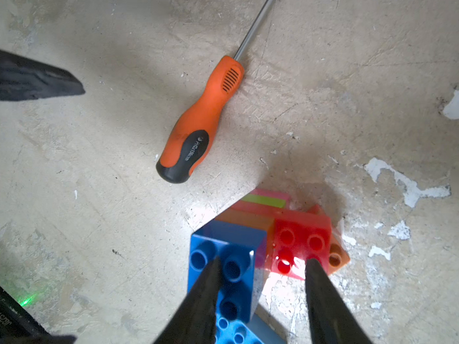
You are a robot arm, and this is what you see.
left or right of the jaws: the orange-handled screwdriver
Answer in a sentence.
From the hand's current position, the orange-handled screwdriver is to the left.
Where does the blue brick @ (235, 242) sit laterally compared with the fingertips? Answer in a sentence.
To be in line with the blue brick @ (235, 242), the fingertips should slide 0.5 inches left.
